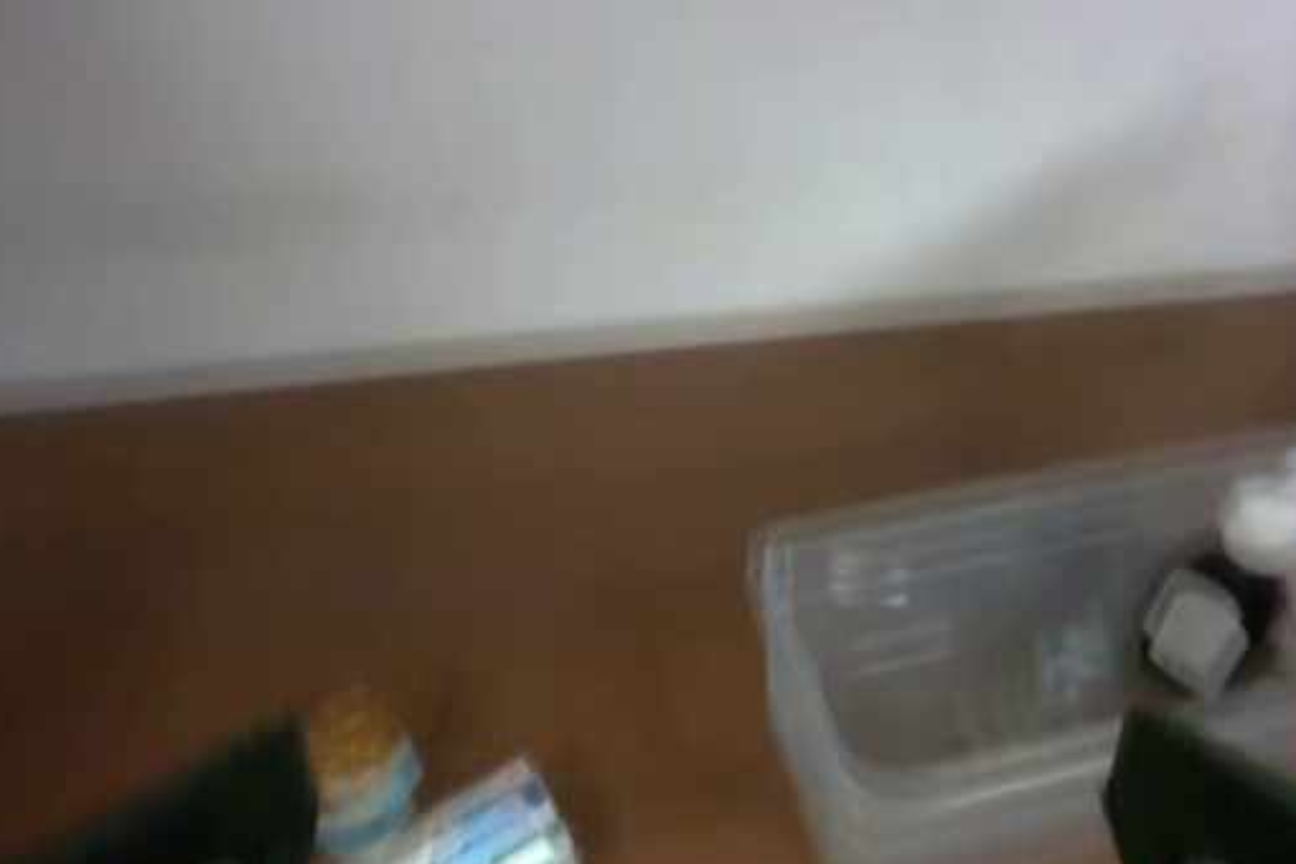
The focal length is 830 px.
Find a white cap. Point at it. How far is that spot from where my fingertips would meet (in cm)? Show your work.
Where the fingertips would meet: at (711, 751), depth ≈ 9.5 cm
White cap: at (1266, 522), depth ≈ 36.0 cm
Forward = object depth - fingertip depth = 36.0 - 9.5 = 26.5 cm
Right of the fingertips ≈ 24.2 cm
Down from the fingertips ≈ -0.6 cm
Distance = sqrt(forward^2 + right^2 + down^2) = sqrt(26.5^2 + 24.2^2 + (-0.6)^2) = 35.9 cm
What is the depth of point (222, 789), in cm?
7.8
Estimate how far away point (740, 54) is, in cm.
56.5
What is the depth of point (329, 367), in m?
0.659
